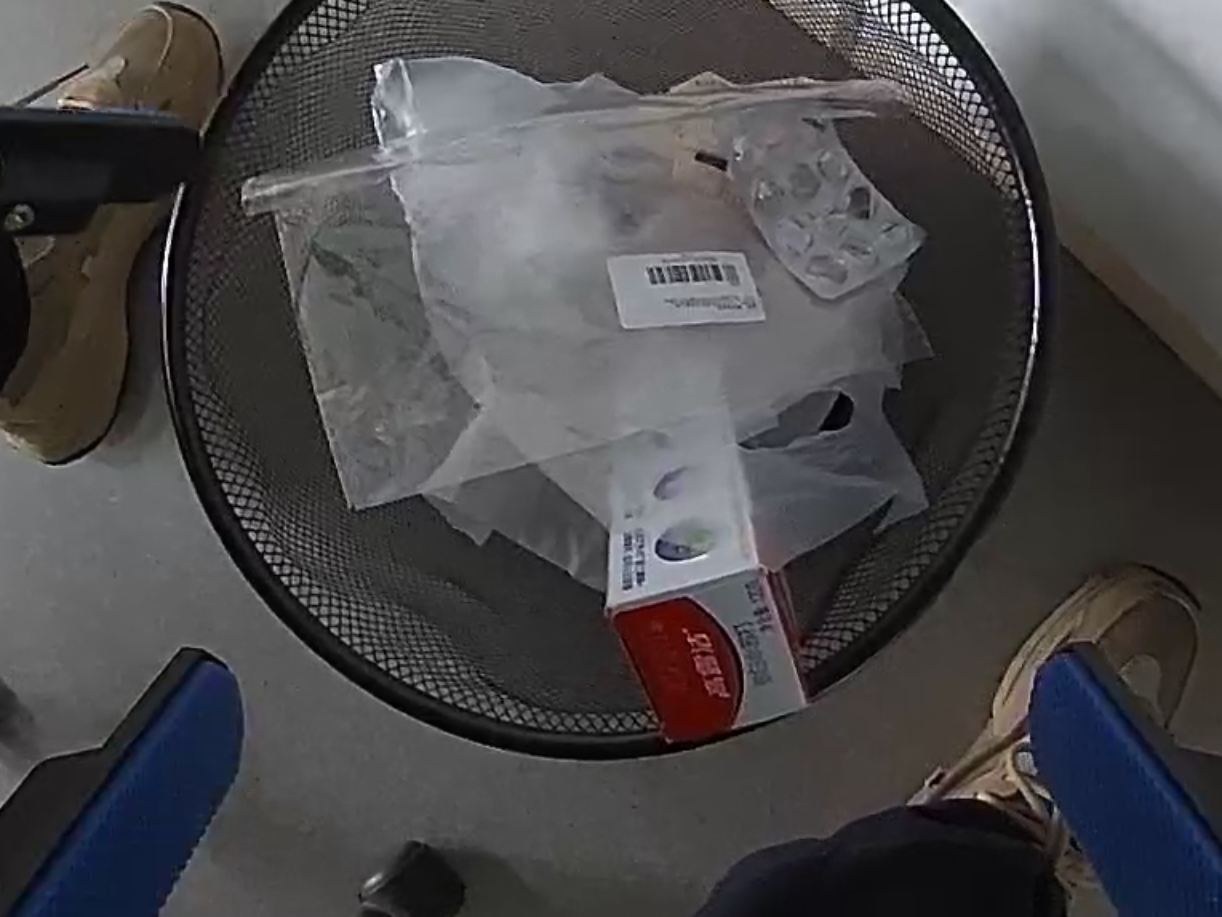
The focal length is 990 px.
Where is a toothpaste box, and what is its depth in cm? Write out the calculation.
Location: (702, 618)
Edge pixels: (606, 609), (760, 560)
Size in the image = sqrt((760 - 606)^2 + (609 - 560)^2) = 162 px
Actual size: about 4.1 cm
Distance = focal length * actual size / size in the image = 990 * 4.1 / 162 = 25.1 cm
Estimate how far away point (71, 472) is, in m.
0.566
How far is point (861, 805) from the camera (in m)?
0.507
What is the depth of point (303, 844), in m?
0.542
